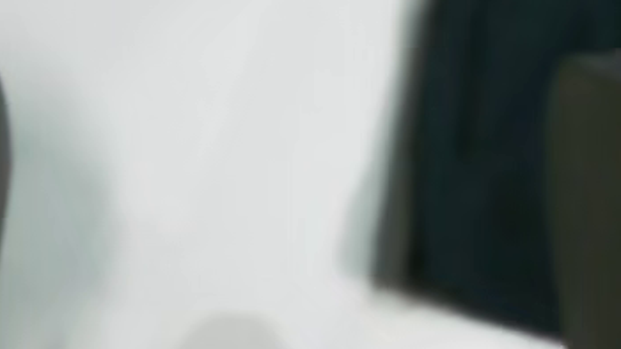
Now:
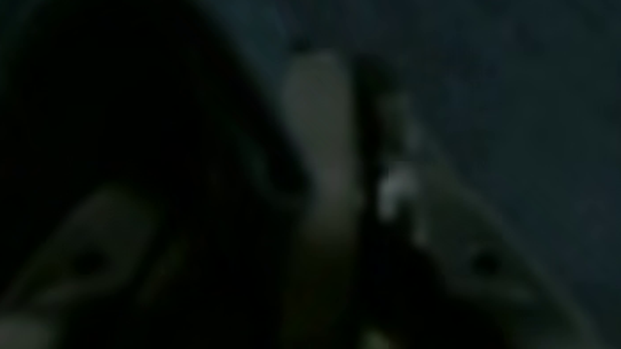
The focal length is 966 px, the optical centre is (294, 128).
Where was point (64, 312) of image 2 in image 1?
on the gripper
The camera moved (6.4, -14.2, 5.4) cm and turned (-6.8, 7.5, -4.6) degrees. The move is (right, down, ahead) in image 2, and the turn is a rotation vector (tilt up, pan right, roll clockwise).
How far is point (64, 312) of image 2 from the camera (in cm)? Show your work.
In image 1: it moves with the camera, so can't triangulate
Estimated depth ~ 8.2 cm
